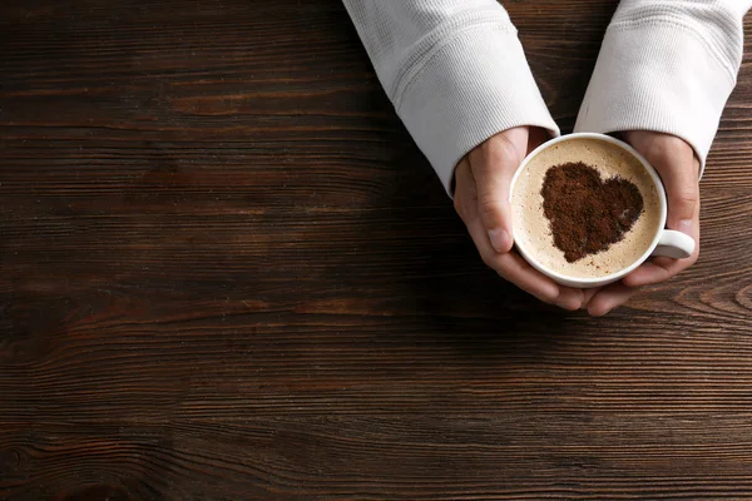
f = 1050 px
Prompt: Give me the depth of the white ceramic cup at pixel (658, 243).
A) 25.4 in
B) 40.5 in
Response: A)

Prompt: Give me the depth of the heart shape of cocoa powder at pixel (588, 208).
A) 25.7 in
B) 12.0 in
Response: A)

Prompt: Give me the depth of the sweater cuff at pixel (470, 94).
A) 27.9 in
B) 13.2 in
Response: A)

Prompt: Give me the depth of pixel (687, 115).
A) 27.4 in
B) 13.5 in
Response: A)

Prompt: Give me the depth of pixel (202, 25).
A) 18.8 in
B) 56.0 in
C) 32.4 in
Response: C)

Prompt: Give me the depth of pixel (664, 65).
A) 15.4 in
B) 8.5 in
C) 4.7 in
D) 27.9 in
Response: D)

